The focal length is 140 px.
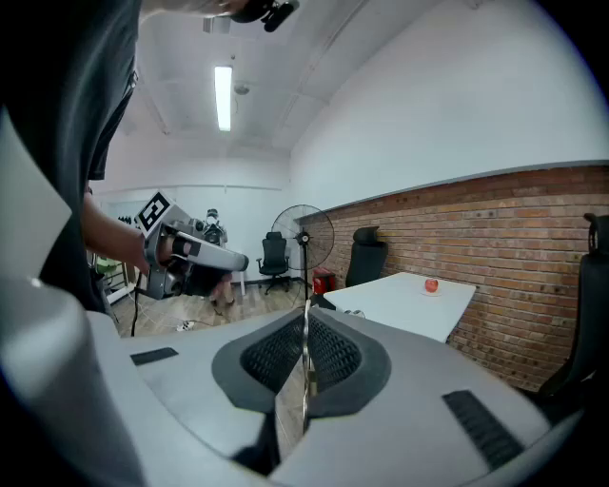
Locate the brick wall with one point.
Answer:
[533, 248]

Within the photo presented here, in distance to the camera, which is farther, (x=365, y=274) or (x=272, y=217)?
(x=272, y=217)

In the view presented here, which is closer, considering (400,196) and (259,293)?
(400,196)

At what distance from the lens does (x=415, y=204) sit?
1.01m

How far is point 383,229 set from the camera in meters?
1.32

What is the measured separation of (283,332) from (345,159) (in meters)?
1.85

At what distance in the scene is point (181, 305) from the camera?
1.87 meters

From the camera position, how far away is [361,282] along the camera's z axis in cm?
132.8

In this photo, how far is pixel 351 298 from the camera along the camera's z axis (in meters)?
0.75

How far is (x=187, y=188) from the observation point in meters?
2.44

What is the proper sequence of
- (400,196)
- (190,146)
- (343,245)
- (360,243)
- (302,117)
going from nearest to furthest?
(400,196), (360,243), (343,245), (302,117), (190,146)

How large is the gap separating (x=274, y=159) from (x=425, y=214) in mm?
3291

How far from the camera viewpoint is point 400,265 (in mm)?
1162

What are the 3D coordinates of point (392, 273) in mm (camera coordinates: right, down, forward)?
(829, 299, 1235)

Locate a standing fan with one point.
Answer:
(303, 234)

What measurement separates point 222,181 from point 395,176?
3.14m

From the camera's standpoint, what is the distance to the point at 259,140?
2789 millimetres

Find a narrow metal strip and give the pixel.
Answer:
[306, 380]

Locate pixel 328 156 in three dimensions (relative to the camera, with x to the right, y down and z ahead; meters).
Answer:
(0.331, -1.194, 1.835)

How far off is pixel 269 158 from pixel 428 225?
11.090 ft
